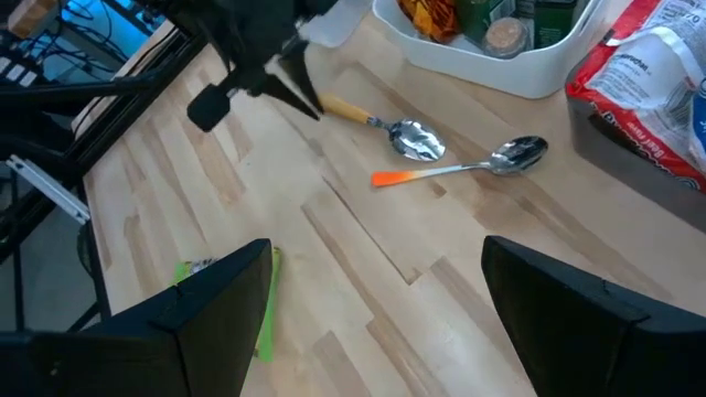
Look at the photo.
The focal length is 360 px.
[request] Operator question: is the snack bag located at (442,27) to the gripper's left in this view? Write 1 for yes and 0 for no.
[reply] 0
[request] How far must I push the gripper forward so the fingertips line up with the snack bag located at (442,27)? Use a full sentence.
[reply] The remaining forward travel before the fingers are even with the snack bag located at (442,27) is 0.315 meters.
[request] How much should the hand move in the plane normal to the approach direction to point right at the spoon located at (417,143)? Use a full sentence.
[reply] Move the gripper 0.059 meters to the right and 0.026 meters down.
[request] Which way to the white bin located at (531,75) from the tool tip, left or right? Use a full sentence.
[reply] Relative to my fingers, the white bin located at (531,75) is on my right.
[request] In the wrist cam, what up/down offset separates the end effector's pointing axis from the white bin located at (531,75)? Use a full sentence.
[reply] In the wrist camera image, the vertical offset of the white bin located at (531,75) from the gripper's pointing line is 0.045 meters up.
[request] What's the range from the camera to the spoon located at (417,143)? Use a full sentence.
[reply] The scene depth at the spoon located at (417,143) is 0.383 meters.
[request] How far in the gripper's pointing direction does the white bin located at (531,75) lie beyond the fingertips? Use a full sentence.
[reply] Projected onto the approach axis, the distance from the fingertips to the white bin located at (531,75) comes to 0.230 meters.
